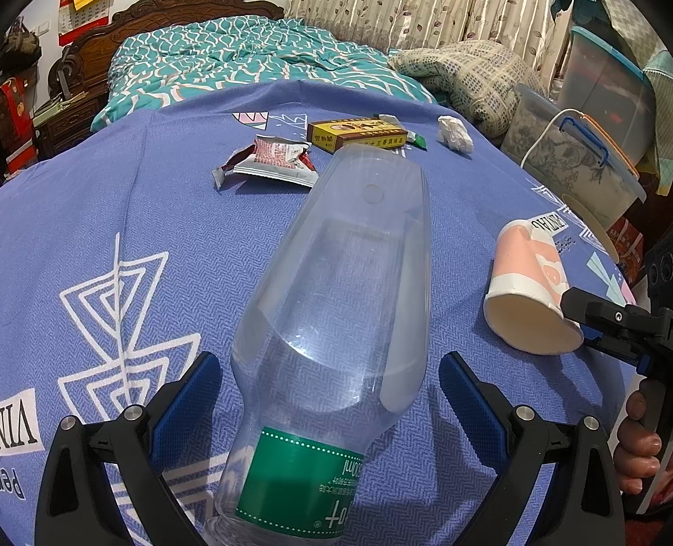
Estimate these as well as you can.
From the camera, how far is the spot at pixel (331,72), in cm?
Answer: 74.5 centimetres
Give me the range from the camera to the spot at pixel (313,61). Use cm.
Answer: 81.5 centimetres
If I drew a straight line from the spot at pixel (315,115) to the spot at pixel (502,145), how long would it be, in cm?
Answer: 60.0 centimetres
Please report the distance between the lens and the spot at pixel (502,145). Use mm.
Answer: 640 millimetres
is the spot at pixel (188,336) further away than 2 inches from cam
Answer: yes
